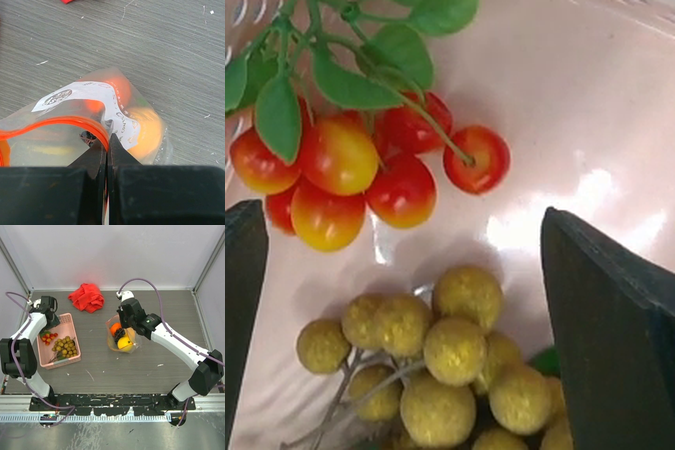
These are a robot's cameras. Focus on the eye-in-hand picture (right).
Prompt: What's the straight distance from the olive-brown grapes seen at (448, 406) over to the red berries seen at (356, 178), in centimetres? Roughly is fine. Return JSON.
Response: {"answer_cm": 9}

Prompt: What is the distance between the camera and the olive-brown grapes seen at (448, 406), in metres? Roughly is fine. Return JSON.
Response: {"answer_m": 0.21}

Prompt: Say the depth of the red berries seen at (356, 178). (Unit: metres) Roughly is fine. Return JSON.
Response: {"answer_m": 0.19}

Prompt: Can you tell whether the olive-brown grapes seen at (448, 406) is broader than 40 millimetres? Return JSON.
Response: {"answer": false}

